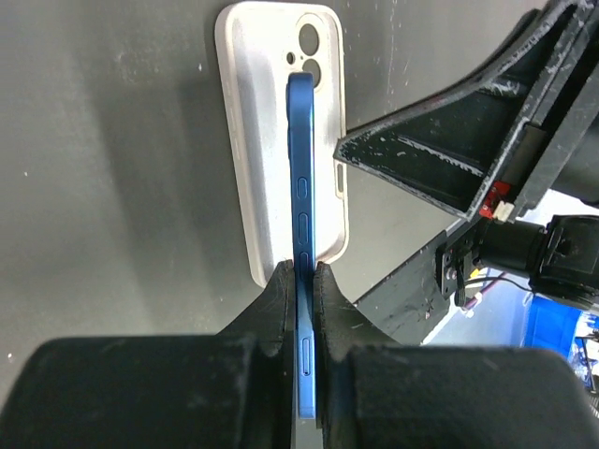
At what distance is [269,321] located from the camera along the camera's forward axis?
8.7cm

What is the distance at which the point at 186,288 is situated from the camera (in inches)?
7.40

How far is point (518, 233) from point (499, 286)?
0.680ft

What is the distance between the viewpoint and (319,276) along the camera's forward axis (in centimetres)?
12.5

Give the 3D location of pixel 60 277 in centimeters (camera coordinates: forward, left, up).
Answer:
(14.6, 9.9, -2.1)

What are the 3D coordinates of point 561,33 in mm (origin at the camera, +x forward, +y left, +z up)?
(147, -104, 78)

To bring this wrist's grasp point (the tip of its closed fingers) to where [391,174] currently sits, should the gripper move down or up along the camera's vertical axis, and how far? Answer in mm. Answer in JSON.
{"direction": "up", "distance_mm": 47}

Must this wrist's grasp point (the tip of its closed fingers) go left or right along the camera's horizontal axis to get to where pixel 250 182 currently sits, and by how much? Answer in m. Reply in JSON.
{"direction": "left", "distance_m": 0.030}

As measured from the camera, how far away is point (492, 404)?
30 mm

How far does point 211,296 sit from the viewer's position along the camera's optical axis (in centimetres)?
20.0

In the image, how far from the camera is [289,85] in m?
0.091

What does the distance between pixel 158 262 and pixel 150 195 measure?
0.033 metres

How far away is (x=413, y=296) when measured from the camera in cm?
36.5

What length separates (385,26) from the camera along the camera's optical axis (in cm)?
24.3

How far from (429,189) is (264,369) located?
0.547 ft

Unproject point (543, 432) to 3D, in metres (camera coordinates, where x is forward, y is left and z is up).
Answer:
(0.029, -0.019, -0.017)

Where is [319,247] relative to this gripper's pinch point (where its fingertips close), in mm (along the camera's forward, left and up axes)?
(100, -9, 4)

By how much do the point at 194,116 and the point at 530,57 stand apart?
0.498 feet

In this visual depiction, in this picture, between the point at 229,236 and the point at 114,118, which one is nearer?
the point at 114,118

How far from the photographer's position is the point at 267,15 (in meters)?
0.180

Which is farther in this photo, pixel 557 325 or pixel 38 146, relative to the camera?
pixel 557 325

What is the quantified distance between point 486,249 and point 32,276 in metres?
0.418

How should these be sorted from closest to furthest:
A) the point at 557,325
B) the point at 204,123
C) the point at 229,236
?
the point at 204,123 → the point at 229,236 → the point at 557,325

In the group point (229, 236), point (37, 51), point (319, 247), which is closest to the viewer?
point (37, 51)

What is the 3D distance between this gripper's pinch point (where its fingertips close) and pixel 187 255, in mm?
69

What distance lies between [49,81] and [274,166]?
11.0cm

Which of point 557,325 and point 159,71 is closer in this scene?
point 159,71
